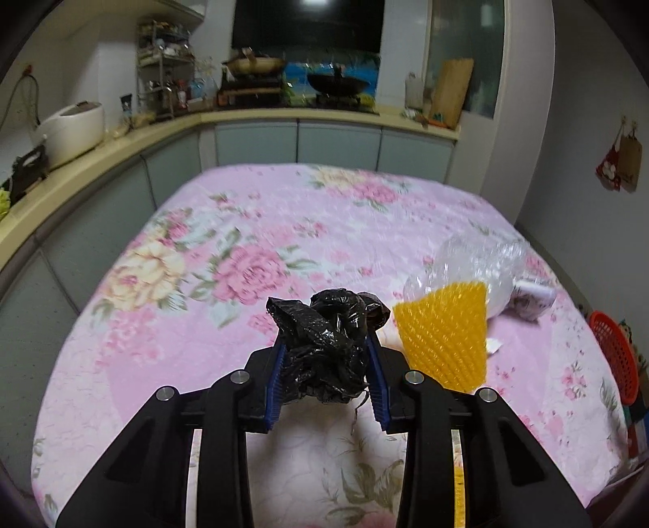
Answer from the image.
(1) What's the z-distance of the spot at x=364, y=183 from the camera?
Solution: 17.2 inches.
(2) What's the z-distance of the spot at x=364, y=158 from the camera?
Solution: 40.5 inches.
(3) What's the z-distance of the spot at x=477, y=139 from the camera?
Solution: 32.2 inches.
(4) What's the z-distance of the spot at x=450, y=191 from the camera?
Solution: 19.0 inches.
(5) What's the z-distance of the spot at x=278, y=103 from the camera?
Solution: 39.1 inches.
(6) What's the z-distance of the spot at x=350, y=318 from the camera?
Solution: 4.1 inches.
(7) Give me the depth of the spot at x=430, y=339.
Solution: 5.7 inches.
